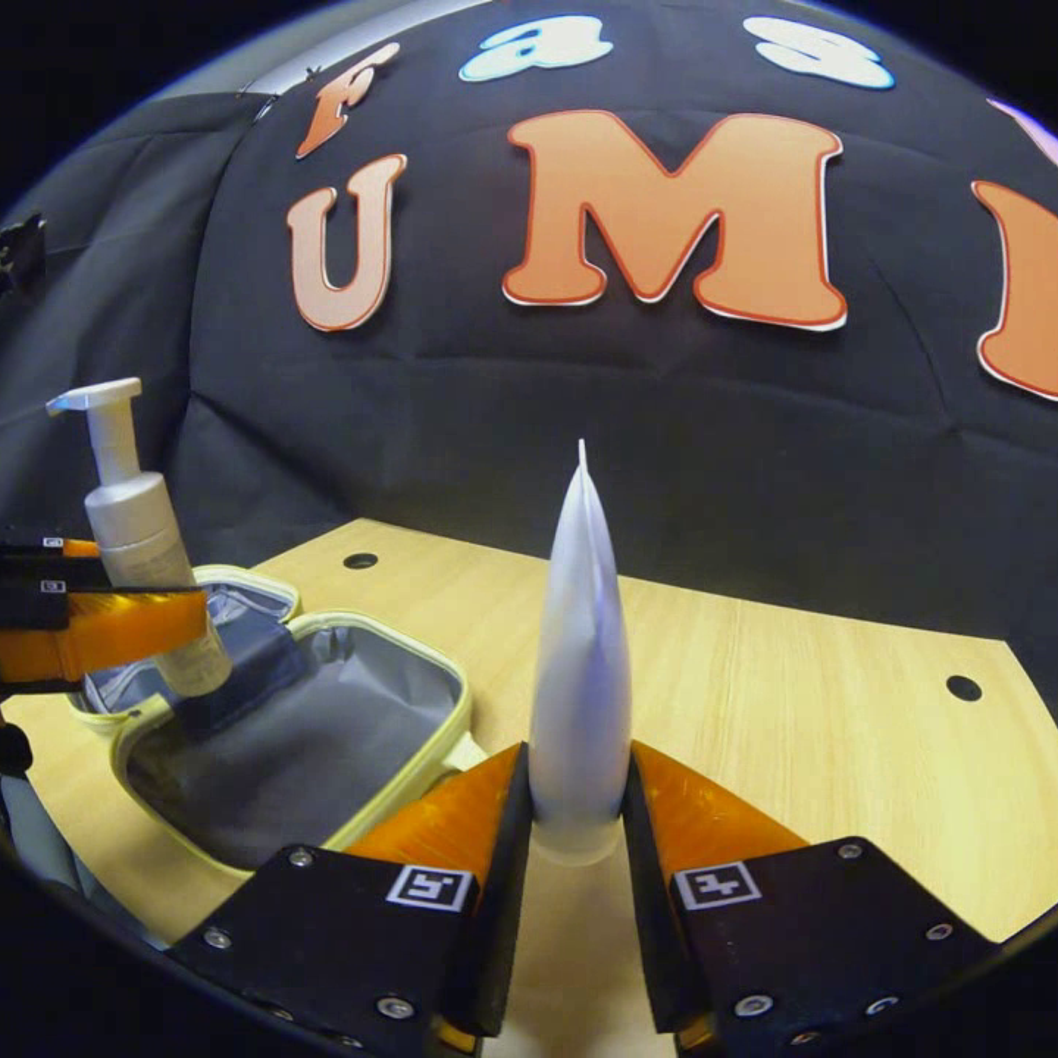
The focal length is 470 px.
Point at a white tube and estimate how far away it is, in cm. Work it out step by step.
Location: (578, 647)
Endpoints: (540, 648), (629, 657)
Apparent span = √((629 − 540)² + (657 − 648)²) = 89 px
Real span ≈ 2.0 cm
Depth = focal length × real span / apparent span = 470 × 2.0 / 89 = 10.6 cm
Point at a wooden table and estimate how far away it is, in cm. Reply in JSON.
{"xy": [828, 735], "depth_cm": 36.8}
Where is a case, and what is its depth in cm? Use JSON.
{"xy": [313, 728], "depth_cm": 34.9}
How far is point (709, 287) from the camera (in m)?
0.39
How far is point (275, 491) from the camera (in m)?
0.74
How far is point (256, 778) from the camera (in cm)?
28.6
